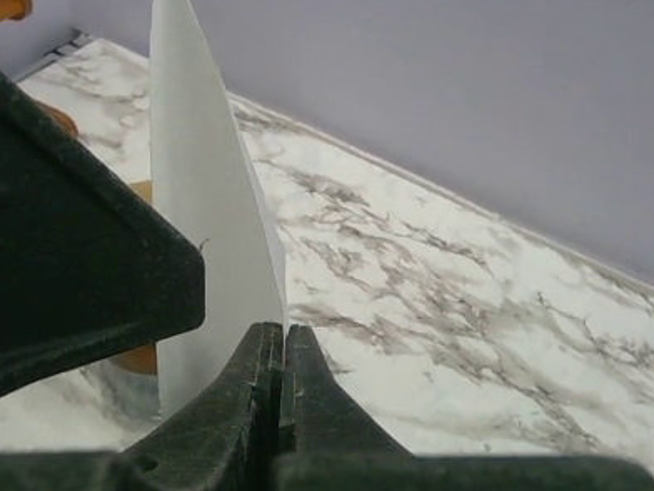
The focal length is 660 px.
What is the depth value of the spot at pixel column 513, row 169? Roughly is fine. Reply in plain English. Depth: 0.74m.
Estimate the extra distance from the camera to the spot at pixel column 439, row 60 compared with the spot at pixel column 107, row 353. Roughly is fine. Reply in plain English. The spot at pixel column 439, row 60 is farther by 0.61m.
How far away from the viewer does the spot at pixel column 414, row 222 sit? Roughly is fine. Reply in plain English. Depth: 0.74m.
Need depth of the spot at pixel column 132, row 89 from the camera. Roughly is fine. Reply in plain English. Estimated at 0.81m.
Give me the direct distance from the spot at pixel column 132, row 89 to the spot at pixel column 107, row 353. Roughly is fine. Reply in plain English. The distance is about 0.78m.
